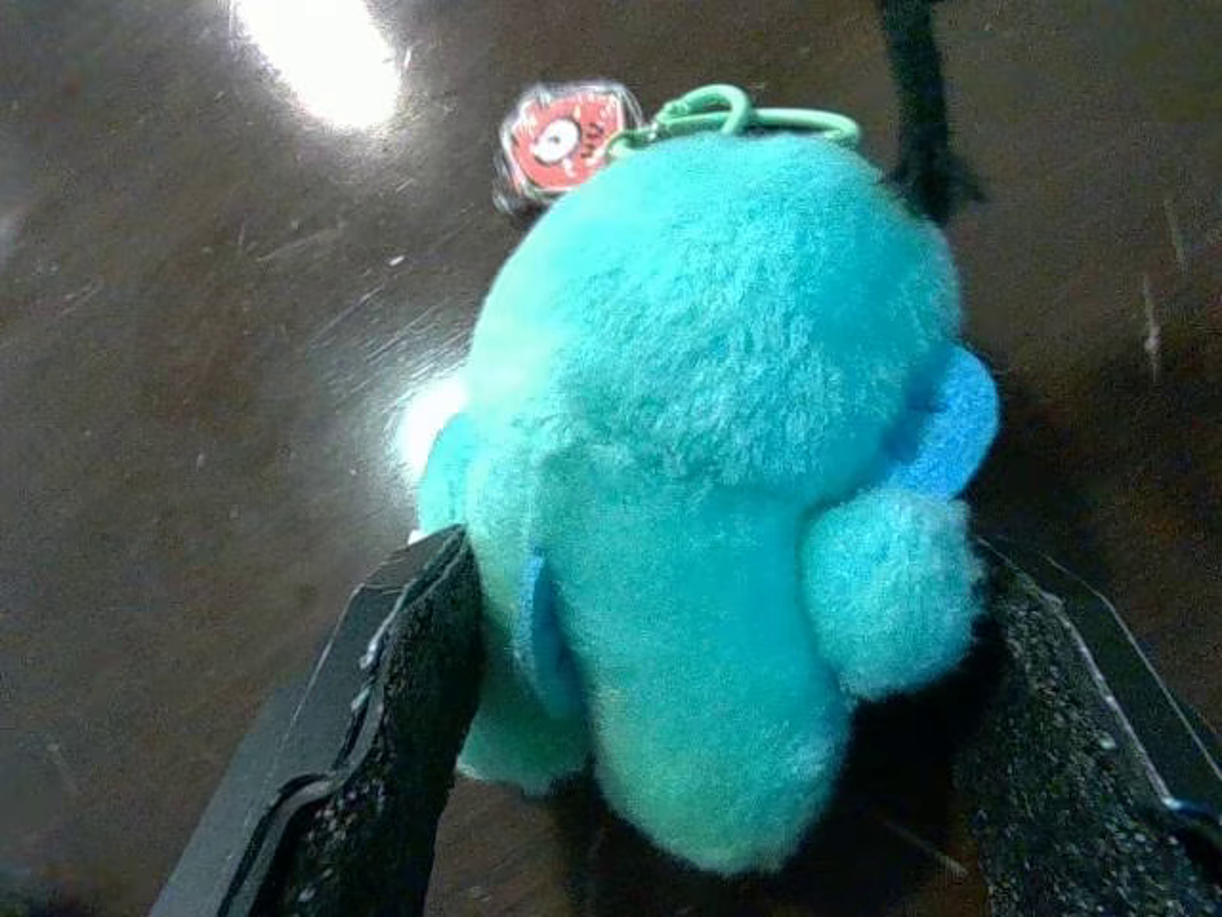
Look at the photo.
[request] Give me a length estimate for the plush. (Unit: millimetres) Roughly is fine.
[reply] 84 mm end to end.
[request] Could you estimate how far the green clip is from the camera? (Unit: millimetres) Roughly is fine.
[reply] 139 mm from the camera.
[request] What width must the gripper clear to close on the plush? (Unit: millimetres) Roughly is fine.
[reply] My estimate is 60 mm.
